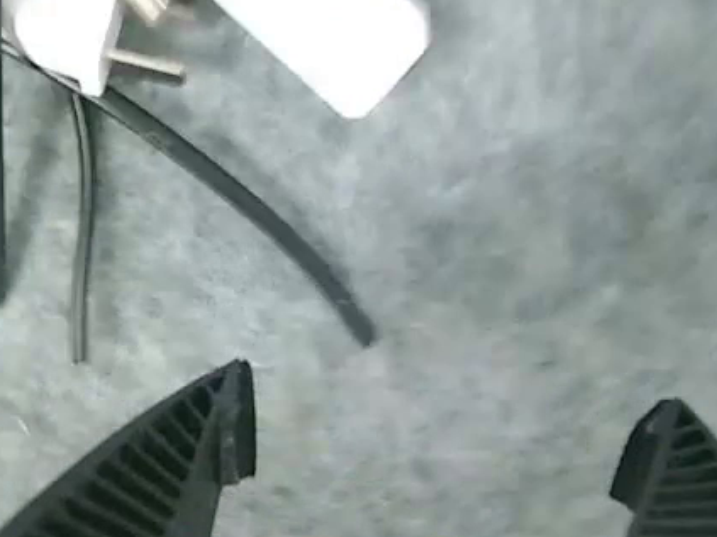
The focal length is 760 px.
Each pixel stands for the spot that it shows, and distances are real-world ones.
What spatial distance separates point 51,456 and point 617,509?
155 millimetres

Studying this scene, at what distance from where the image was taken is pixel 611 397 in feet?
0.69

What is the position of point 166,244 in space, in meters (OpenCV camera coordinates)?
(-0.045, -0.006, 0.178)

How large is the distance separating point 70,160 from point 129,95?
0.02 m

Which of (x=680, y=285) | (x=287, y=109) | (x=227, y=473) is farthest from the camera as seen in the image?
(x=680, y=285)

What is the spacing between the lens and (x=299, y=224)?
7.16 inches

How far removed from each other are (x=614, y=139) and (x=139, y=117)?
11.3cm

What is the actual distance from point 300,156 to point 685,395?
0.12 metres

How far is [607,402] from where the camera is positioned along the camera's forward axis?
0.21 metres

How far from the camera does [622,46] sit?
18.4cm

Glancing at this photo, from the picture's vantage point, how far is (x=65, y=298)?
17.8 centimetres

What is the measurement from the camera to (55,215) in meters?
0.17

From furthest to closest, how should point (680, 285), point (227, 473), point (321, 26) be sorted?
point (680, 285) → point (321, 26) → point (227, 473)

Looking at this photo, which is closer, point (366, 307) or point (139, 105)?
point (139, 105)

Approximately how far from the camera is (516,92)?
18.2cm

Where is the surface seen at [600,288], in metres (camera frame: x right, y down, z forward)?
(0.062, 0.005, 0.200)

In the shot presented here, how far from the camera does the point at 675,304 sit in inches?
8.07

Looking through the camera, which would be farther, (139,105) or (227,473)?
(139,105)

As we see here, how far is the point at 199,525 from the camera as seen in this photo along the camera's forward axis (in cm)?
10.5

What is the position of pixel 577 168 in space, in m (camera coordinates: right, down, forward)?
(0.053, -0.024, 0.190)

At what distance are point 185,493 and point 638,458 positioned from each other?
6.5 cm

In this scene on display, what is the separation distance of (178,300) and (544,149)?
0.10 meters
